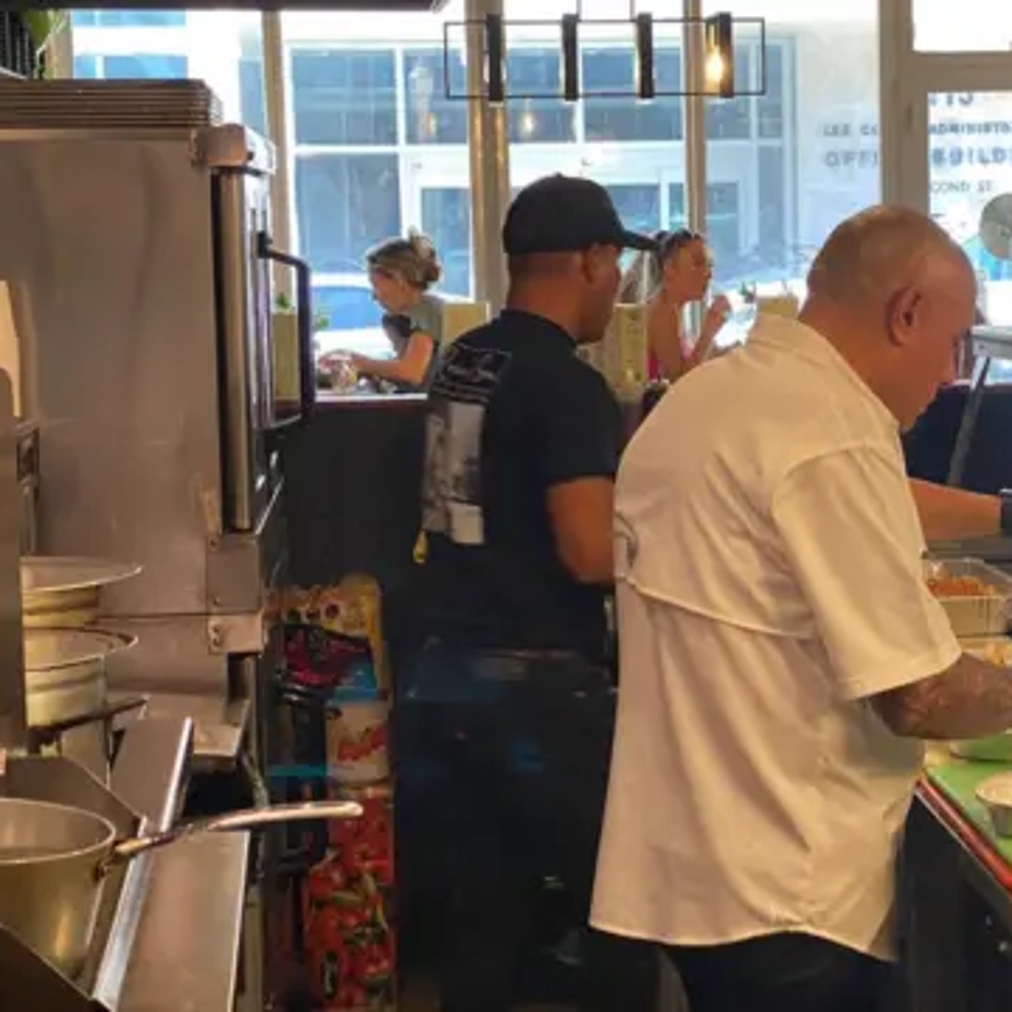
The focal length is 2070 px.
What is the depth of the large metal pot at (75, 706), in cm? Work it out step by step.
Opposite edges: (101, 628), (101, 777)
Physical span ≈ 16.3 cm
Apparent span = 777 − 628 = 149 px
Distance = focal length × physical span / apparent span = 2070 × 16.3 / 149 = 226.4 cm
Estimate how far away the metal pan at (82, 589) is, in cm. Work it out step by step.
Opposite edges: (20, 570), (141, 570)
Physical span ≈ 15.3 cm
Apparent span = 141 − 20 = 121 px
Distance = focal length × physical span / apparent span = 2070 × 15.3 / 121 = 261.7 cm
